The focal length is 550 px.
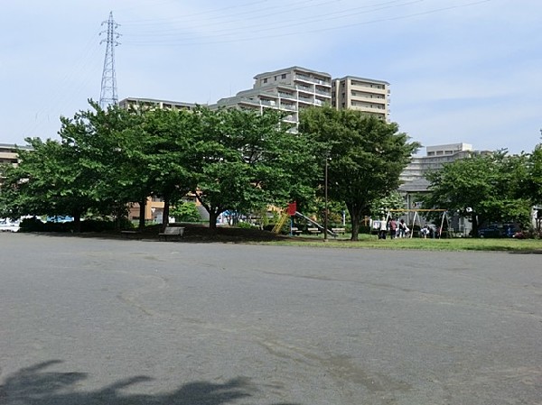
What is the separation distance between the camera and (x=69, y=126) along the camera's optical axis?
37.3 meters

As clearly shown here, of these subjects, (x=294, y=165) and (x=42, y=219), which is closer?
(x=294, y=165)

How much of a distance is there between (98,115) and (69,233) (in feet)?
31.2

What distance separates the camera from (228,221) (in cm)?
6141

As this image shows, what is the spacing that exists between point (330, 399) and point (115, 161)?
33117 millimetres

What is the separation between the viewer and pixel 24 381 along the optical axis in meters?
4.93

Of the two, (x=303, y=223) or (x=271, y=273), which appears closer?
(x=271, y=273)

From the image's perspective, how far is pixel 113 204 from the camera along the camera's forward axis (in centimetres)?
4188

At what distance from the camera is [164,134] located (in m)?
32.9

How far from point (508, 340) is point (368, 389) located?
2757 mm

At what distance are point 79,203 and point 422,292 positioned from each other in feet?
112

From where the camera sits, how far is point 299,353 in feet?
19.7

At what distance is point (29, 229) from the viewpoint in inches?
1818

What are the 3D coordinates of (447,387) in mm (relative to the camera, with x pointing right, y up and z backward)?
(1561, -1636, -4883)

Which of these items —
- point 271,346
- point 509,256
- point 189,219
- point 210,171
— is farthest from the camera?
point 189,219

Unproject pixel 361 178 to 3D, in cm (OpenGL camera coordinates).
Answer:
(567, 152, -3453)

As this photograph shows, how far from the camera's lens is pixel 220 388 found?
4.79m

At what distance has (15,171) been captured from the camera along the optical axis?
146 feet

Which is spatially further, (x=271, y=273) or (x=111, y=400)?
(x=271, y=273)

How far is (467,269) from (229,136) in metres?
19.4

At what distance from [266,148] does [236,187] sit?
12.3 ft

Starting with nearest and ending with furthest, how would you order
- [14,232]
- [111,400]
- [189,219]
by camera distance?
1. [111,400]
2. [14,232]
3. [189,219]

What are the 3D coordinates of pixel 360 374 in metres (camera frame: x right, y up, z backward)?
(0.85, -1.63, -5.23)
